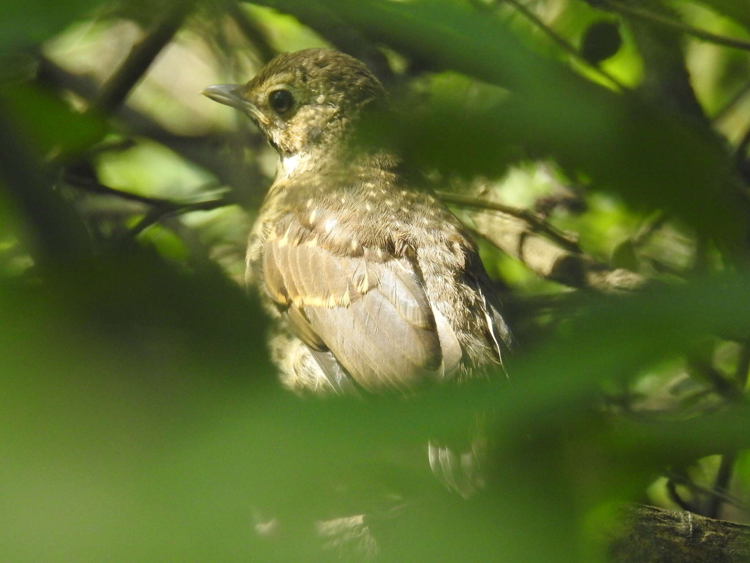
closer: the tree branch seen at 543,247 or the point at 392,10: The point at 392,10
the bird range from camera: 0.353 meters
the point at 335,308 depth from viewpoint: 0.342 meters
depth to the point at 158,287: 0.164 meters
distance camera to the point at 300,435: 0.157 meters
